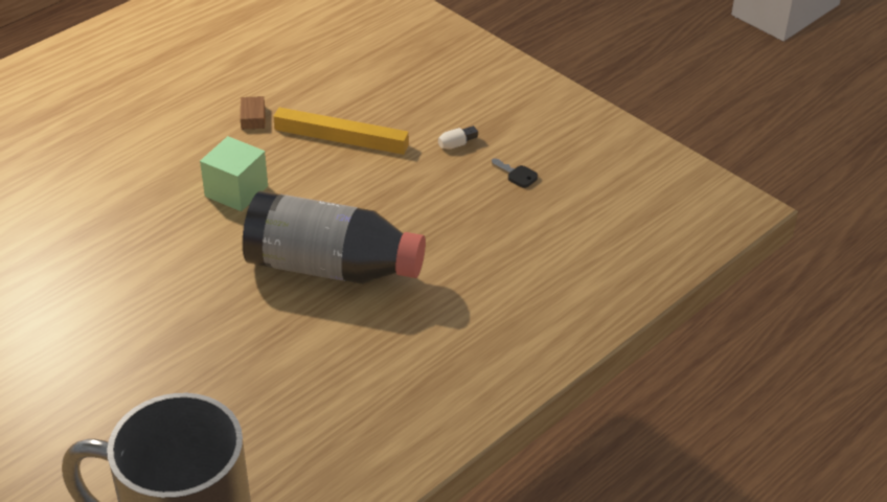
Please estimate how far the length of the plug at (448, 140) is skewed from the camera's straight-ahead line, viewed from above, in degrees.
63
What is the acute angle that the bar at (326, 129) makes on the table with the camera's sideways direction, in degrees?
16
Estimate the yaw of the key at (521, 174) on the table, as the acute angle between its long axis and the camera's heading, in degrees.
50
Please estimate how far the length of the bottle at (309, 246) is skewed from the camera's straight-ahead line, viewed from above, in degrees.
76
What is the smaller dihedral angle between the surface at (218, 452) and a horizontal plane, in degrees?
90
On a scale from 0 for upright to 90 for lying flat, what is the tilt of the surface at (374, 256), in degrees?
25
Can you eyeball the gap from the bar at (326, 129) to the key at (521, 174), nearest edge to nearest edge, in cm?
7
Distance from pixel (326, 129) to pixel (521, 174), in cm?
16
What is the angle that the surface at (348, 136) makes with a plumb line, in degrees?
1
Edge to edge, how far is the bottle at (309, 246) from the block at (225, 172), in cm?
3
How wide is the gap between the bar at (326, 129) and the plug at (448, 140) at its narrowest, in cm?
2
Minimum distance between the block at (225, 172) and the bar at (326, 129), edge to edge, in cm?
6
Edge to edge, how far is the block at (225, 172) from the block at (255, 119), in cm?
5
